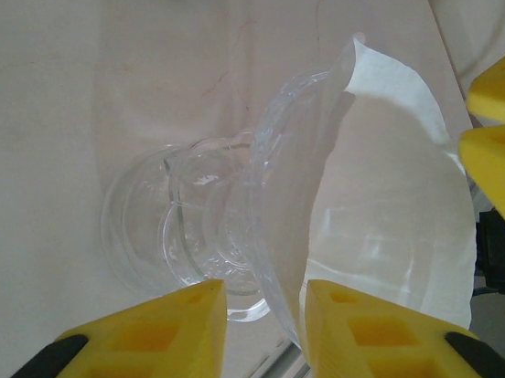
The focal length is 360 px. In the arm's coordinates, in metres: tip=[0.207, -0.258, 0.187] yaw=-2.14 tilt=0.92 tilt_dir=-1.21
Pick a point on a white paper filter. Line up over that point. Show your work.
White paper filter: at (398, 220)
Where the gripper would land: (98, 273)
Offset right in the picture ≈ 0.081 m
Offset up in the picture ≈ 0.024 m
Picture right, in the arm's axes = (cos(yaw), sin(yaw)) = (cos(-2.14), sin(-2.14)) = (-0.539, -0.842)
Picture up, in the arm's axes = (-sin(yaw), cos(yaw)) = (0.842, -0.539)
Move = offset right × picture right + offset up × picture up = 0.081 × (-0.539, -0.842) + 0.024 × (0.842, -0.539) = (-0.023, -0.081) m
Target = tip + move = (0.207, -0.258) + (-0.023, -0.081) = (0.184, -0.339) m
Length of the move = √((-0.023)² + (-0.081)²) = 0.084 m
Lined up before moving (within 0.02 m)? 0.084 ≥ 0.02, so no
